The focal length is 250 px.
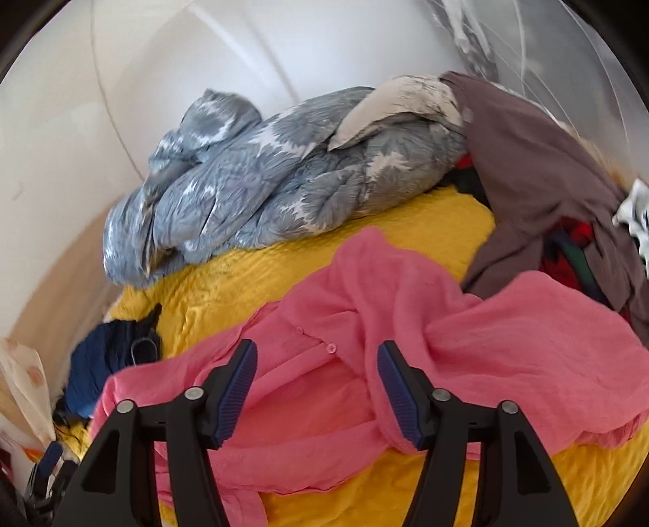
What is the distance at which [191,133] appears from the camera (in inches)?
17.78

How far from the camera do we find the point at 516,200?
0.908ft

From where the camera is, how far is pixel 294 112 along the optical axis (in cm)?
45.5

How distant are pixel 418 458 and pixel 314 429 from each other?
0.354ft

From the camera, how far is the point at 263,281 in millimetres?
473

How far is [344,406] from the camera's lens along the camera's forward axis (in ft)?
0.75

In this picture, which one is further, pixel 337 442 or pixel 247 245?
pixel 247 245

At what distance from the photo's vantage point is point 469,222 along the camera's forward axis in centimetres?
35.3

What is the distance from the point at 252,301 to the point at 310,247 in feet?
0.50

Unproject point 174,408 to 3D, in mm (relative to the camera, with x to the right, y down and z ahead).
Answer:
(-45, 41, 62)

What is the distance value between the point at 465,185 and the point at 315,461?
48.8 cm

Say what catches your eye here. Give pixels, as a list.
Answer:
- brown garment [539,182]

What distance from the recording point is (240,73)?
0.78 metres

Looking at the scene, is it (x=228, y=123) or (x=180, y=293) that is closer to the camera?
(x=228, y=123)

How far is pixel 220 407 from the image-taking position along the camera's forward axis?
0.07m

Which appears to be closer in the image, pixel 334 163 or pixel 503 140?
pixel 503 140

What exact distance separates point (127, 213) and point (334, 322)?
0.53 metres

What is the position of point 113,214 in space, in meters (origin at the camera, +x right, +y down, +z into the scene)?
(-0.500, -0.155, 0.444)
